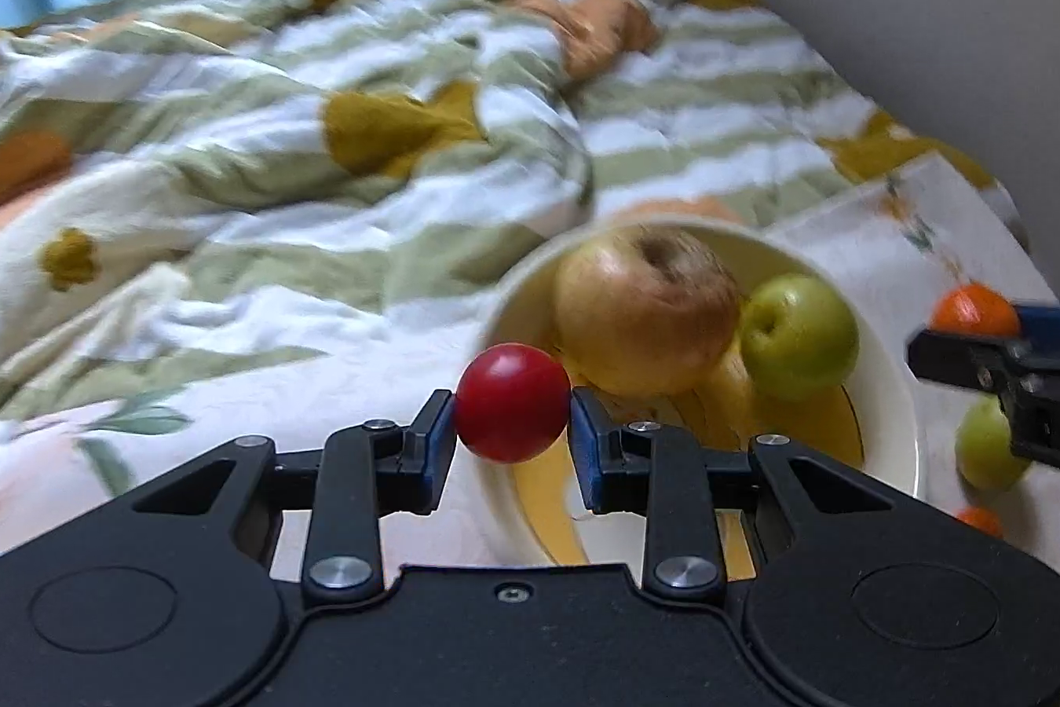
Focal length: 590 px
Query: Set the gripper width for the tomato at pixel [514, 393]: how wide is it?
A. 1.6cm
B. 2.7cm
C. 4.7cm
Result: B
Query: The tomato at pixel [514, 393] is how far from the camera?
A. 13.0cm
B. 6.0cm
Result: A
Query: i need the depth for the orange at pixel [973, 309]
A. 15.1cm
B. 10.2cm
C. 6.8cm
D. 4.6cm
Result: A
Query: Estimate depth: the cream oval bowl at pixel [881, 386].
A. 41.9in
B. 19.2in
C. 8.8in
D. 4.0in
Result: C
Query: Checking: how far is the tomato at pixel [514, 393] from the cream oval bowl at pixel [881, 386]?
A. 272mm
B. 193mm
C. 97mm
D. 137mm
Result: B
